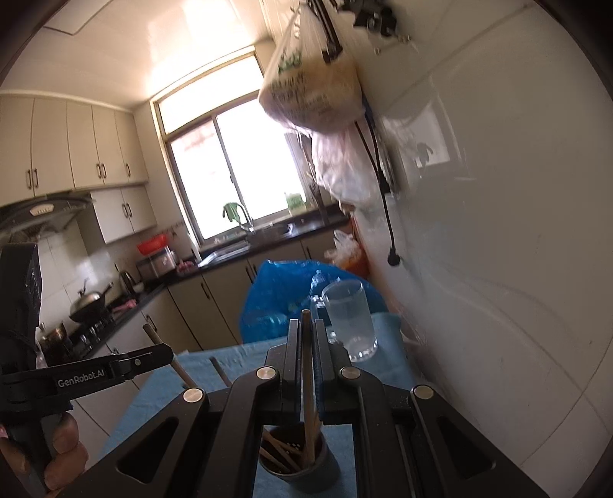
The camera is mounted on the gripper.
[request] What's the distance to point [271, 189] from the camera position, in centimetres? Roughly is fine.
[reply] 198 cm
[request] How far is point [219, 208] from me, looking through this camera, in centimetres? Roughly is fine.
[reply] 206 cm
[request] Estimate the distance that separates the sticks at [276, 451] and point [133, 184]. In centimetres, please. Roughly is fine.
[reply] 229 cm
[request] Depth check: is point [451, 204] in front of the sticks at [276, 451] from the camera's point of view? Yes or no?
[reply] No
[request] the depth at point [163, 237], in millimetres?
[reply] 1865 mm
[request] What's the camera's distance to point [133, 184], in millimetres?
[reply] 1648 mm
